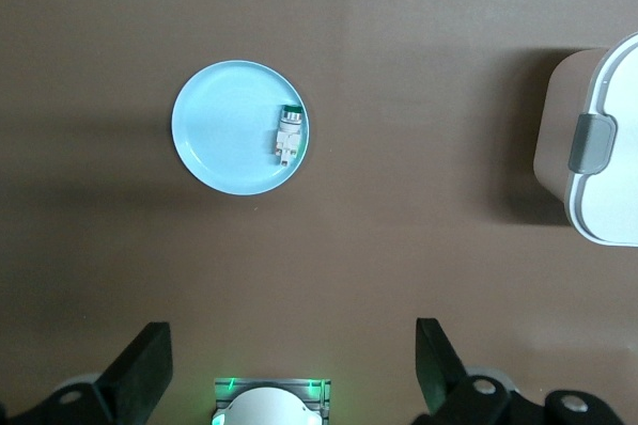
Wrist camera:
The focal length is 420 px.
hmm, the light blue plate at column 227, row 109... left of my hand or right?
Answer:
Left
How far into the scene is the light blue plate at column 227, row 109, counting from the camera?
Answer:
56.6 centimetres
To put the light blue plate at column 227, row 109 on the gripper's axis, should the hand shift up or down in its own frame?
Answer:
Up
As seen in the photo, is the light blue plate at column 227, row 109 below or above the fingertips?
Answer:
Above
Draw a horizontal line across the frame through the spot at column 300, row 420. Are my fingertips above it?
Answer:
Yes
